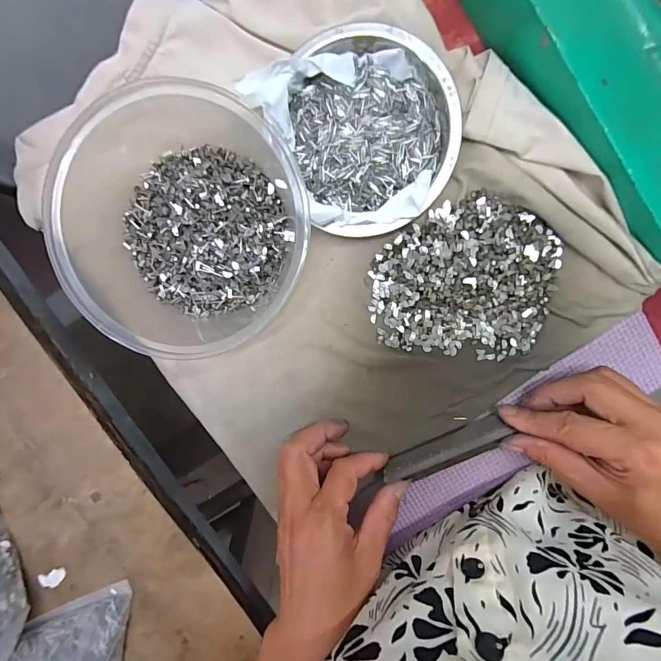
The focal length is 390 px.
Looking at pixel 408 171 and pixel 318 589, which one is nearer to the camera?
pixel 318 589

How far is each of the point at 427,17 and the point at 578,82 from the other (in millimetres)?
105

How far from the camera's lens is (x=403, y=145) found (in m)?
0.26

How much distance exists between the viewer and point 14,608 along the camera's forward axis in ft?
0.89

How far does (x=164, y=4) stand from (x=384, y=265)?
220 mm

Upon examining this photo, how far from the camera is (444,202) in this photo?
267mm

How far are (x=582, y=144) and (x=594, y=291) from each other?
0.10m

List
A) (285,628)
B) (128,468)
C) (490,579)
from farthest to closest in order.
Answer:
(128,468), (285,628), (490,579)

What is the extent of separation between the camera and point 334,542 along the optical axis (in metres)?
0.23

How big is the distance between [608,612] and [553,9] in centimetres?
30.2

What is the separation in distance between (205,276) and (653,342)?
317mm

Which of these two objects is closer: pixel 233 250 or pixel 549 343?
pixel 233 250

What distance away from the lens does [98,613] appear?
10.90 inches

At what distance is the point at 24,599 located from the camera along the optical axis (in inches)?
10.69

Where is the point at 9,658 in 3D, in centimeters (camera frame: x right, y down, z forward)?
(-22.2, 22.7, 26.6)

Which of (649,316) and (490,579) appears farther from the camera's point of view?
(649,316)

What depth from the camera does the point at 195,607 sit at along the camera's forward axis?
0.922ft

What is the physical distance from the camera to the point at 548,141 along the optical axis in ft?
0.80

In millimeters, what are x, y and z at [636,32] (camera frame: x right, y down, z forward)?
(160, -156, 208)

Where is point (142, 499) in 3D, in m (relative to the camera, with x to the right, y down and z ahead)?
(-0.132, 0.118, 0.272)

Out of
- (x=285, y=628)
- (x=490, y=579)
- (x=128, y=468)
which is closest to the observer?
(x=490, y=579)

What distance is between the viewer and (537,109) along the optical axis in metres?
0.24

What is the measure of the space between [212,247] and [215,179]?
0.135ft
